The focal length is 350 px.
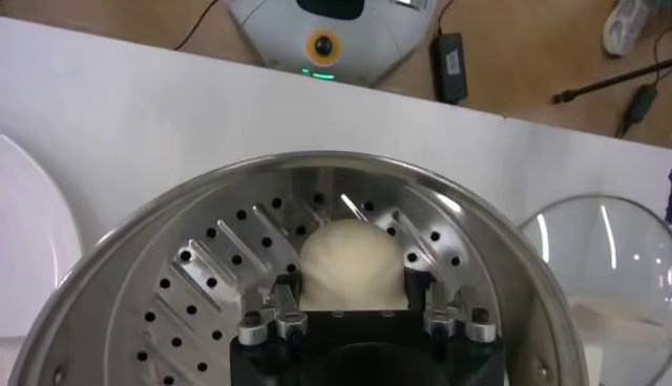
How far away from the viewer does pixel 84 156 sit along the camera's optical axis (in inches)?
13.77

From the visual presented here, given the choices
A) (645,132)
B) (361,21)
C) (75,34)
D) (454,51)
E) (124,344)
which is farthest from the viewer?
(645,132)

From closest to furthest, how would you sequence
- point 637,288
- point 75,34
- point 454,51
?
1. point 75,34
2. point 637,288
3. point 454,51

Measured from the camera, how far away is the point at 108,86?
0.348 meters

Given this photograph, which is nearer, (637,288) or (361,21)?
(637,288)

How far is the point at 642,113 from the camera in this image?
124.5cm

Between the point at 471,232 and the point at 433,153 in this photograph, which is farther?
the point at 433,153

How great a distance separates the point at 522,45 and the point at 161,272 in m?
1.341

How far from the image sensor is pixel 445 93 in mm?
1078

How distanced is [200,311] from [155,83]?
9.74 inches

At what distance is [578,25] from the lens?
1.214 metres

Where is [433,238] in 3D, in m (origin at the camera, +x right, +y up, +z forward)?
(0.069, -0.029, 0.254)

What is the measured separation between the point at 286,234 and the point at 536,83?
1.284 m

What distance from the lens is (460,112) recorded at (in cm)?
39.9

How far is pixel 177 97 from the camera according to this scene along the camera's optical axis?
0.358m

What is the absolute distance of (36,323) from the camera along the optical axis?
0.150m

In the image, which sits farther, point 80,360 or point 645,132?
point 645,132

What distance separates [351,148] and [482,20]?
3.409 ft

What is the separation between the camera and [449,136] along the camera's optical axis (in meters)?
0.399

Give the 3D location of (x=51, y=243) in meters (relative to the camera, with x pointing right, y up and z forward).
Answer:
(-0.284, -0.044, 0.339)

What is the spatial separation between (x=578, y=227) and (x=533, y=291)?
0.971 ft

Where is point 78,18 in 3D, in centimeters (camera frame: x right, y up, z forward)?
(-73.0, 50.7, 95.8)

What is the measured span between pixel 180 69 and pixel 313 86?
139 mm
